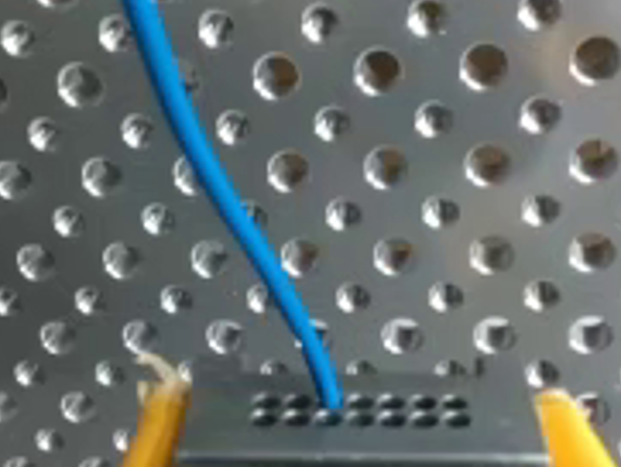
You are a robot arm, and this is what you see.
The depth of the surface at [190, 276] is 226 mm.
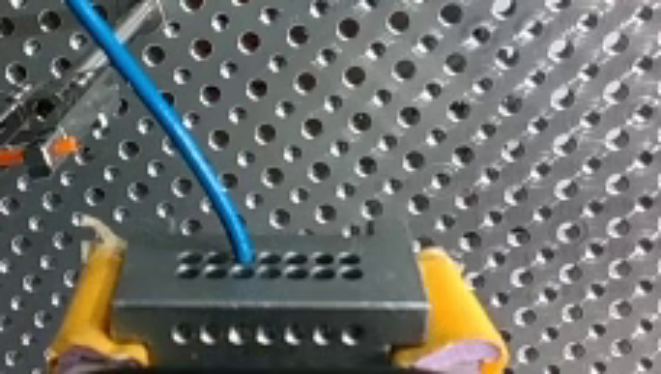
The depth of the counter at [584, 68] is 346 mm.
